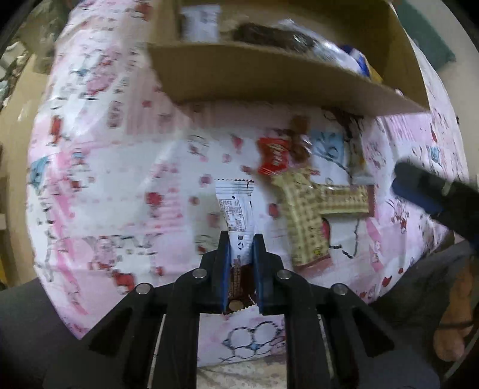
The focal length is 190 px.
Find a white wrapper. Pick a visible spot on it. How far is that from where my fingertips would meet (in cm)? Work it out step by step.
Where the fingertips would meet: pixel (240, 240), depth: about 13.1 cm
White wrapper: pixel (233, 195), depth: about 11.8 cm
Ahead = object depth - fingertip depth = 11.8 - 13.1 = -1.3 cm
Right of the fingertips: about -0.4 cm
Down from the fingertips: about -3.3 cm
Straight-line distance = sqrt(ahead^2 + right^2 + down^2) = sqrt((-1.3)^2 + (-0.4)^2 + (-3.3)^2) = 3.6 cm
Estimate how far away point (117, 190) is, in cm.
13.2
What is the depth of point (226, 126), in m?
0.16
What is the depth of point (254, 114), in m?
0.16
